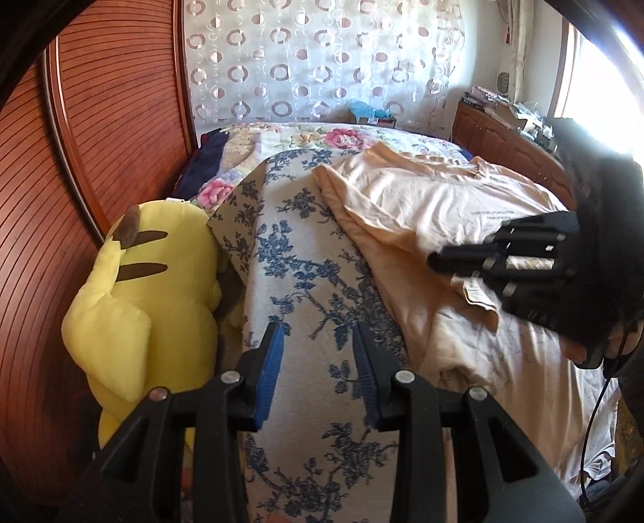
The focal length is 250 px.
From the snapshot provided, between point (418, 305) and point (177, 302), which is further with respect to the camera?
point (177, 302)

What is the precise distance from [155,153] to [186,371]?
30.59 inches

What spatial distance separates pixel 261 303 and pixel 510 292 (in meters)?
0.172

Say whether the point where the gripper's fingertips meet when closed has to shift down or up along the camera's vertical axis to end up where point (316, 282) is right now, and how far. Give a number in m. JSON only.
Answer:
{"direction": "up", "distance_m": 0.023}

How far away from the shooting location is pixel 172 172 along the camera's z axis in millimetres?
804

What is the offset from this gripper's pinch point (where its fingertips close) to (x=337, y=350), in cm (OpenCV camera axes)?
(1.3, 2.3, 3.5)

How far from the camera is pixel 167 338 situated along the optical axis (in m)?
0.260

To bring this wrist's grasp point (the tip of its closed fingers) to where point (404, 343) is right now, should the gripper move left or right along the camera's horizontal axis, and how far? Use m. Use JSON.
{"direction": "right", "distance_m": 0.063}

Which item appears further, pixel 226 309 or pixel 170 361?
pixel 226 309

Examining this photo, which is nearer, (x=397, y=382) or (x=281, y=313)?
(x=397, y=382)

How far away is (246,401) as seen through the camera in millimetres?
72

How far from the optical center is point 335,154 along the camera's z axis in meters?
0.350

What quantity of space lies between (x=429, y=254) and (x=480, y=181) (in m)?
0.291

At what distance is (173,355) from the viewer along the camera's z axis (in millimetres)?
253

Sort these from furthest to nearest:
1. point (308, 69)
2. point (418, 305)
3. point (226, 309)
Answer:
point (308, 69) → point (226, 309) → point (418, 305)

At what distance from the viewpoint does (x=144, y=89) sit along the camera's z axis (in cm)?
48.9

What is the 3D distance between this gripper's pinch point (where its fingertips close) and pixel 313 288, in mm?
70

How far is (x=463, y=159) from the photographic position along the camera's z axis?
44.88 inches

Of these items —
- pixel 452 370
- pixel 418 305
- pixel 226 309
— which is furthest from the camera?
pixel 226 309

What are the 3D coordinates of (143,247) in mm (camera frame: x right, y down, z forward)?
(-275, -32, 317)

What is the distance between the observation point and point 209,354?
1.021 ft

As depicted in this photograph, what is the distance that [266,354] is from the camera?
9.4 cm

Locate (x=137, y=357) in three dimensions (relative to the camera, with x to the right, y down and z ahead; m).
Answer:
(-0.198, 0.097, 0.202)

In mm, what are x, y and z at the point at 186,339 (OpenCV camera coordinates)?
(-175, 94, 283)

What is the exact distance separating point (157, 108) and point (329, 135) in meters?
0.807

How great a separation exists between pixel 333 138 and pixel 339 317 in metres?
1.106

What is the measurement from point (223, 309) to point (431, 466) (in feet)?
1.399
